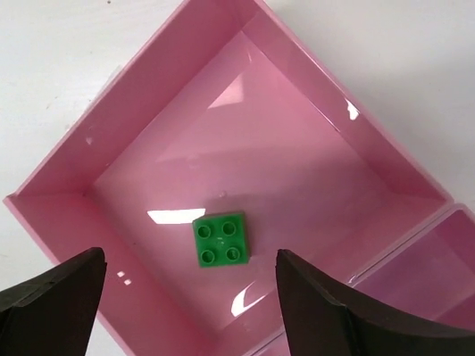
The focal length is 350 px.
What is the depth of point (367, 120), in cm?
15.2
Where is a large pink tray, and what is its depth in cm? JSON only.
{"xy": [223, 120], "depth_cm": 23.1}
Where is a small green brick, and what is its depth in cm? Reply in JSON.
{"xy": [221, 241], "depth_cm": 21.9}
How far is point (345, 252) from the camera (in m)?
0.193
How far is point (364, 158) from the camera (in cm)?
21.2
